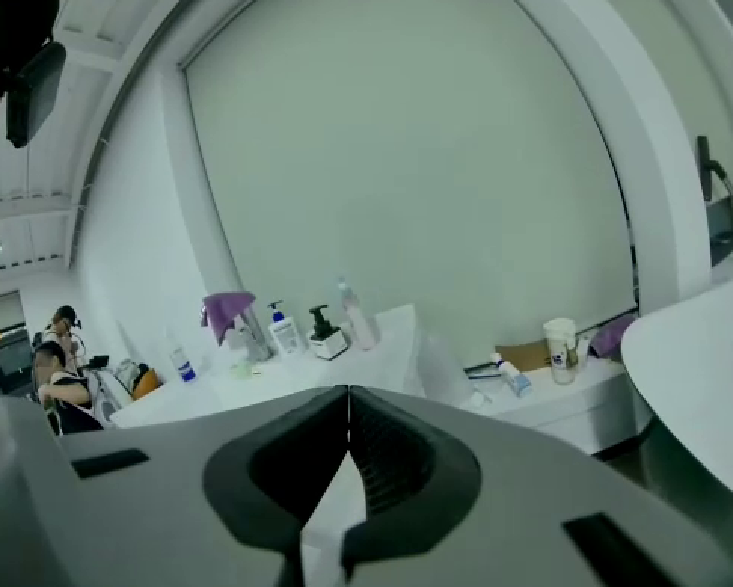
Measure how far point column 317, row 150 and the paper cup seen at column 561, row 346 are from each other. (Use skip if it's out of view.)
0.988m
